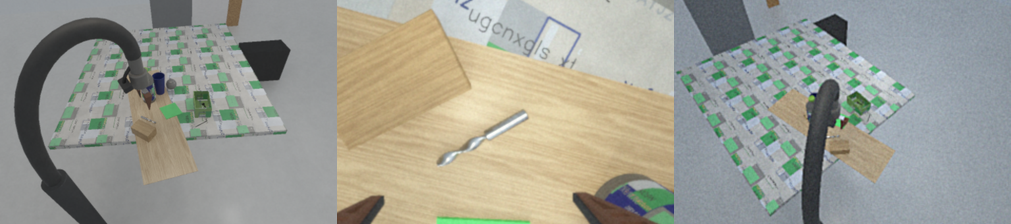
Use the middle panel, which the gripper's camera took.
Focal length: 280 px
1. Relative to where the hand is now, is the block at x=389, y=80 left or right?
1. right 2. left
2.
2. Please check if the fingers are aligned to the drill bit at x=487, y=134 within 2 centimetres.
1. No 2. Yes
2.
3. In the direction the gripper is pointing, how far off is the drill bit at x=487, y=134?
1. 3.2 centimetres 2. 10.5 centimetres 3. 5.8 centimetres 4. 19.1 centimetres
2.
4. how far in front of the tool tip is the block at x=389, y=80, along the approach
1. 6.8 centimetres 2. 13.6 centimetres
1.
